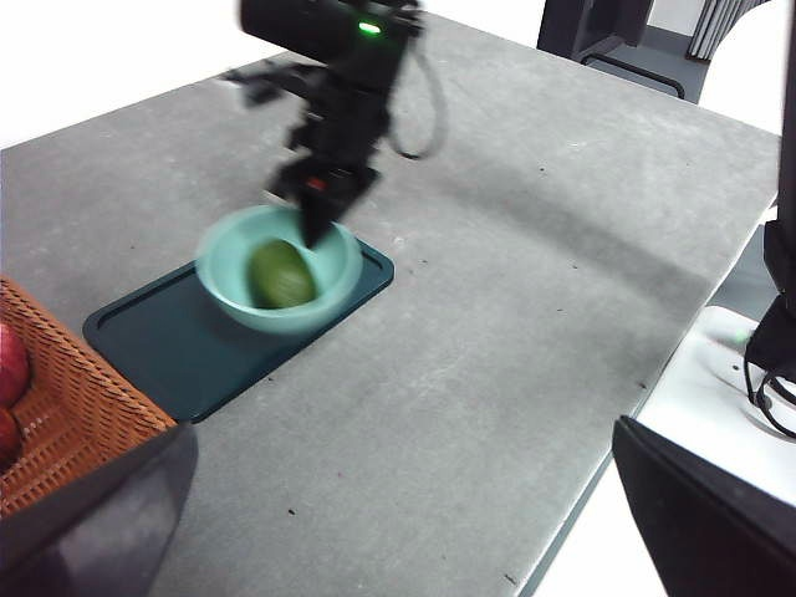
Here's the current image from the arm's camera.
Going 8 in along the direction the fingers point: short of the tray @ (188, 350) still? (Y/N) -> Y
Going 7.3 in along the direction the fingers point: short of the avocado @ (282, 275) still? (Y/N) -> Y
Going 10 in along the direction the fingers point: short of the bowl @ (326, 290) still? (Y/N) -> Y
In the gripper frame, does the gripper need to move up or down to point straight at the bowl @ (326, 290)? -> down
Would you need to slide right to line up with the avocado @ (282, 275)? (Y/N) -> N
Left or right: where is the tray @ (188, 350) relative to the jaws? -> left
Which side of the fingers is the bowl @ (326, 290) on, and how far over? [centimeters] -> left by 7.8
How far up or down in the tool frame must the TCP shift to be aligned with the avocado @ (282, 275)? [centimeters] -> down by 9.0
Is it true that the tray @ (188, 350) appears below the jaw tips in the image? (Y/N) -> N
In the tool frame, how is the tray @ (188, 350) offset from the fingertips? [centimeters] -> left by 19.8, down by 15.0, forward by 35.5
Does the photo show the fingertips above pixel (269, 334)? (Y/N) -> N
